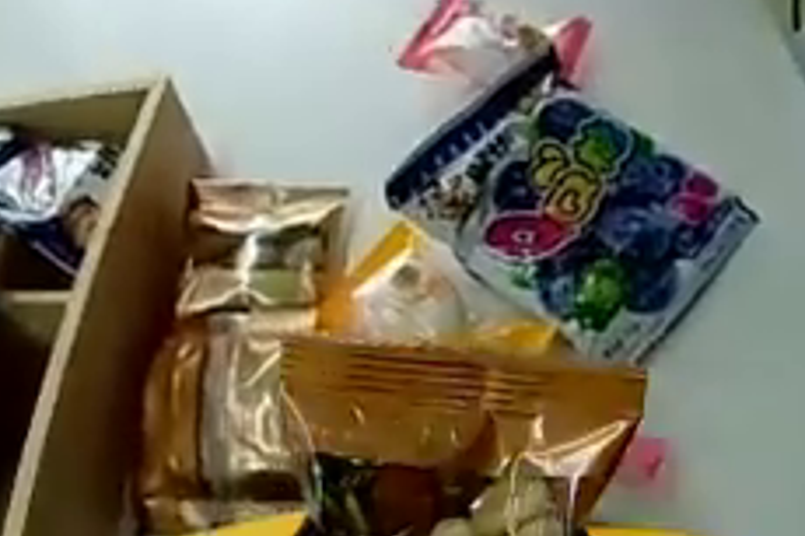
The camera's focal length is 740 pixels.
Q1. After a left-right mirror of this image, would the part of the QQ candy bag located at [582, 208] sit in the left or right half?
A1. left

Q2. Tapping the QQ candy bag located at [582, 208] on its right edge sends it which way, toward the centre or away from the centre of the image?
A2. toward the centre

